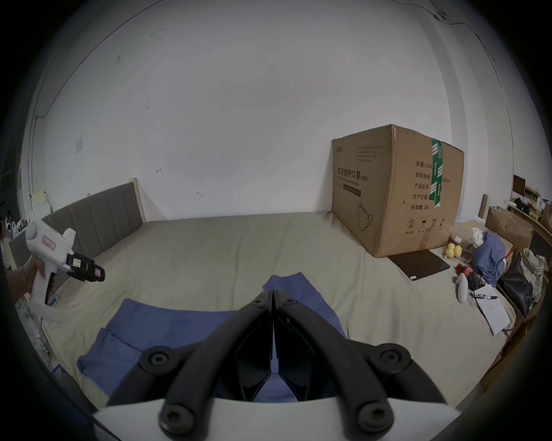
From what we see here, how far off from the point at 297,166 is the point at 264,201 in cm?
32.0

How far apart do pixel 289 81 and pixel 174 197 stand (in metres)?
1.121

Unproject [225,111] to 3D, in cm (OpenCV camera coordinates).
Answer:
(-32.3, -69.7, 85.6)

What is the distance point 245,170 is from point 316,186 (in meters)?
0.476

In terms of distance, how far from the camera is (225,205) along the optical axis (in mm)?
1084

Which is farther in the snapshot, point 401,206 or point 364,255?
point 364,255

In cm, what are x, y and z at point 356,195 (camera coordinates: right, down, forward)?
(38.1, -11.9, 71.3)

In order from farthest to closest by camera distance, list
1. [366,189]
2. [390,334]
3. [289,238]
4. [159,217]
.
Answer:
[159,217] → [289,238] → [366,189] → [390,334]

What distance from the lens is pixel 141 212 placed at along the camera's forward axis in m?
1.046

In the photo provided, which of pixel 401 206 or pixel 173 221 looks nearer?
pixel 401 206

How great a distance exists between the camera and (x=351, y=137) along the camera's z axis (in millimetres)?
690

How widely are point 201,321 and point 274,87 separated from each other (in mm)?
1196

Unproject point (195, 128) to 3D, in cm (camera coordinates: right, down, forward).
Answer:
(-53.6, -61.1, 88.7)

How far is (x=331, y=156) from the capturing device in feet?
3.213

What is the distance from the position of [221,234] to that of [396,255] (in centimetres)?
81.8

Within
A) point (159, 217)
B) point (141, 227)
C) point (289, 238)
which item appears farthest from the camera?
point (159, 217)

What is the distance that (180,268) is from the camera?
1.737 feet

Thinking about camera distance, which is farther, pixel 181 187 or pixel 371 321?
pixel 181 187

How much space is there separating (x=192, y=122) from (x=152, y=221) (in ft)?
2.681

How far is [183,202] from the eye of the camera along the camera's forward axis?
1066mm

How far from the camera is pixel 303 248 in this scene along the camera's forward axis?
650mm

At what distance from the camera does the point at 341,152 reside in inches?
33.04

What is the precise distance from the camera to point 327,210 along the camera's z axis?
1114 mm
